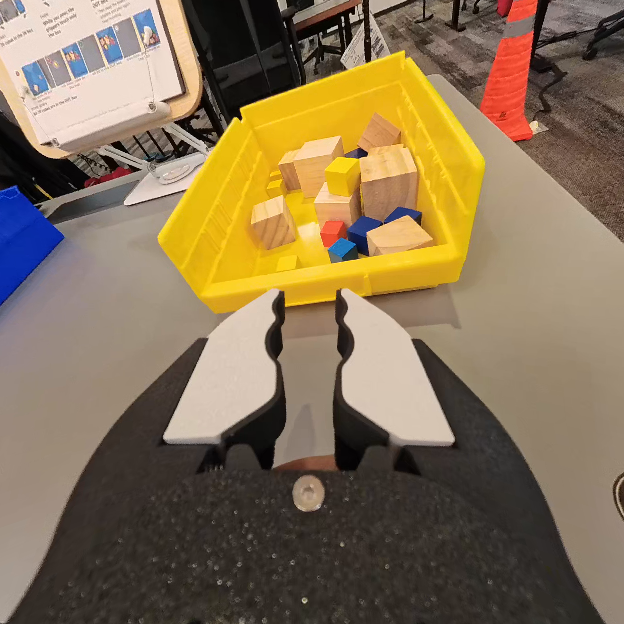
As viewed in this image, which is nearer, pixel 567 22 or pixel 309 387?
pixel 309 387

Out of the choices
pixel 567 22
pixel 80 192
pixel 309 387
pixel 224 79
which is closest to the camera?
pixel 309 387

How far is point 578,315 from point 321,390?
18.3cm

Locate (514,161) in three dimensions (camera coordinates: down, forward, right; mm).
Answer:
(-167, 290, 224)

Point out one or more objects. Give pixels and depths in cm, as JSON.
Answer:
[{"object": "instruction sheet", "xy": [91, 67], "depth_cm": 39.1}, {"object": "yellow box", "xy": [304, 287], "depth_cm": 20.5}, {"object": "cubes", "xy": [388, 182], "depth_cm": 24.8}, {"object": "orange cone", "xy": [506, 74], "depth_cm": 128.8}]

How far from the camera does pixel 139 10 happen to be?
356 millimetres

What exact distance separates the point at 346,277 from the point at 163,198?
502 mm

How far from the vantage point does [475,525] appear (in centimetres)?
4.5

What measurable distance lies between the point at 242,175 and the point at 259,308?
0.271m

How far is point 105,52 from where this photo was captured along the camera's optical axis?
381 millimetres

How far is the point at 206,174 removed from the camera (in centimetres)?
25.3

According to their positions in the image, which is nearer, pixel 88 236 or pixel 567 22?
pixel 88 236

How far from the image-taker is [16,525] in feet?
0.650

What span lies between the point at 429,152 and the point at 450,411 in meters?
0.226

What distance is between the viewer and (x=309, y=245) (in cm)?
30.0

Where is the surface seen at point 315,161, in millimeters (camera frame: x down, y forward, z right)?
(-182, 318, 4)

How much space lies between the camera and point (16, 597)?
0.553 feet

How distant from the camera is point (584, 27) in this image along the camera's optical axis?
203.8 cm
